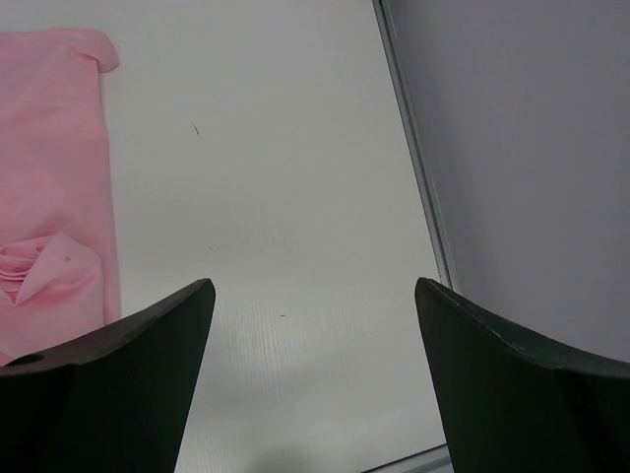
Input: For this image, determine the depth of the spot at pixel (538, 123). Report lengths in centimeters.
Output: approx. 43.2 cm
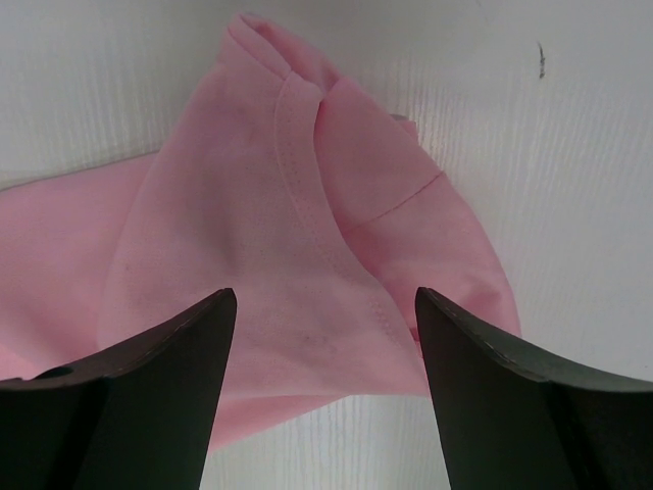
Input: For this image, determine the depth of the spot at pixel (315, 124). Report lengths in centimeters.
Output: approx. 14.6 cm
